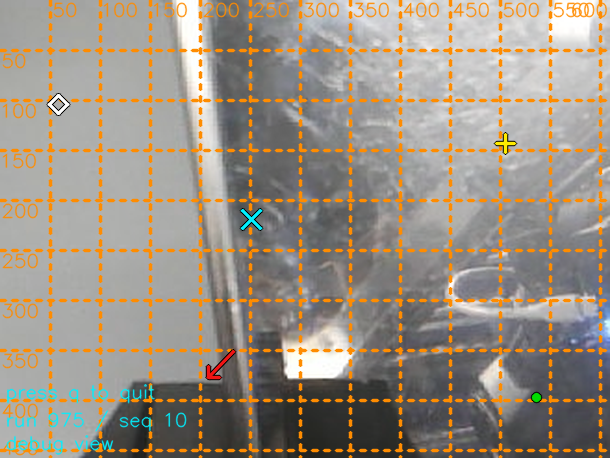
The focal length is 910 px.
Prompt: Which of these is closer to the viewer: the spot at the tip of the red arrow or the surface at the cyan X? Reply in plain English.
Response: The surface at the cyan X is the nearer one.

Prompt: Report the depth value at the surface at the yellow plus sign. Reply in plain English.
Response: 189 millimetres from the camera.

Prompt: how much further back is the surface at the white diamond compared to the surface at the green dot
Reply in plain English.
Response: Close to 1572 millimetres.

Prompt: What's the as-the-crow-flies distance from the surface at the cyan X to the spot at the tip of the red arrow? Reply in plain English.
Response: Around 1665 millimetres, point to point.

